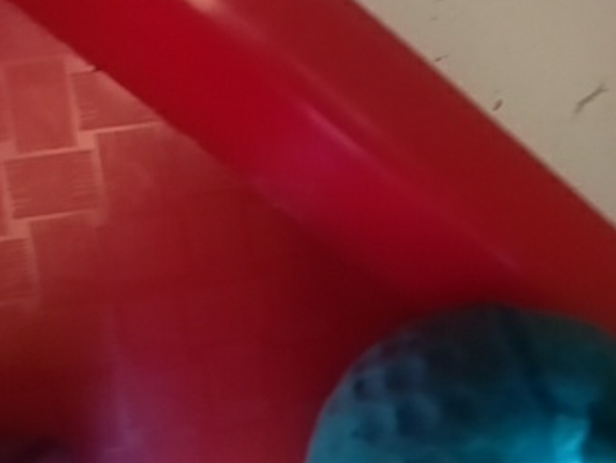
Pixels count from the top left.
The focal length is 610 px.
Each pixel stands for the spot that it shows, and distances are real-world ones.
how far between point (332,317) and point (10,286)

3.9 cm

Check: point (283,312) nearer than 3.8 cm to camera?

No

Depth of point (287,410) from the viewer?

7.7 cm

